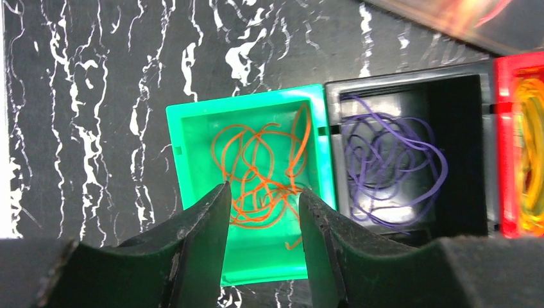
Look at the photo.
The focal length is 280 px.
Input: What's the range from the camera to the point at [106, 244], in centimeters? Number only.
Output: 31.9
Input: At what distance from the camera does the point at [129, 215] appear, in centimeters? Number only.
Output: 31.2
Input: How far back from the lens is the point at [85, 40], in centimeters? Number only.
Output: 29.0
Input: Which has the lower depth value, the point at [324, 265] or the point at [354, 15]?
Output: point at [324, 265]
